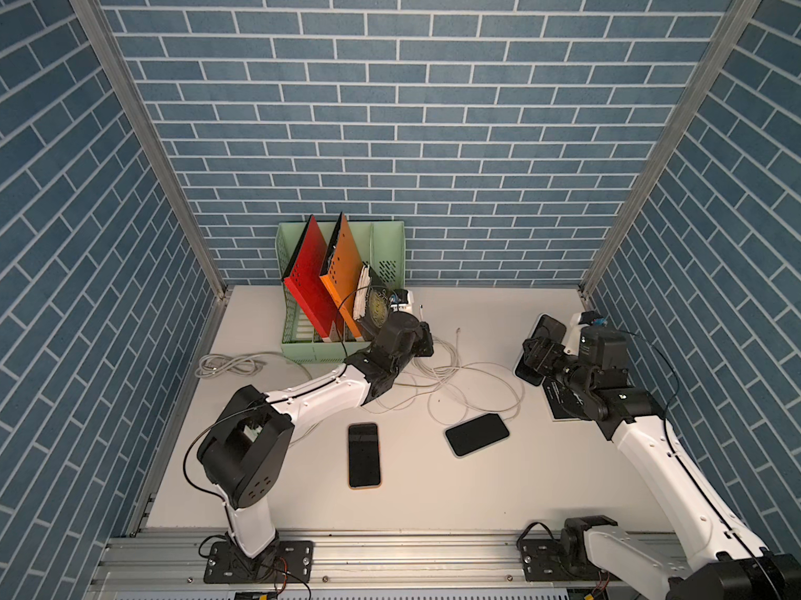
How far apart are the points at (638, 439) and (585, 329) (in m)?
0.188
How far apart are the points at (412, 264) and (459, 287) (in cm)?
18.6
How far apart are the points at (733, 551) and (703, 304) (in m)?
0.583
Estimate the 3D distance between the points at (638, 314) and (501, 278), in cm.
39.0
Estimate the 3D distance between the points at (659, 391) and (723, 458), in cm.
21.2
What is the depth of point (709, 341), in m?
0.801
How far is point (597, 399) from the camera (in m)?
0.575
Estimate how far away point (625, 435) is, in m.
0.528
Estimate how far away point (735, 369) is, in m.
0.744
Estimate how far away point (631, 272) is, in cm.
105.7
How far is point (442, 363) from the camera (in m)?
1.058
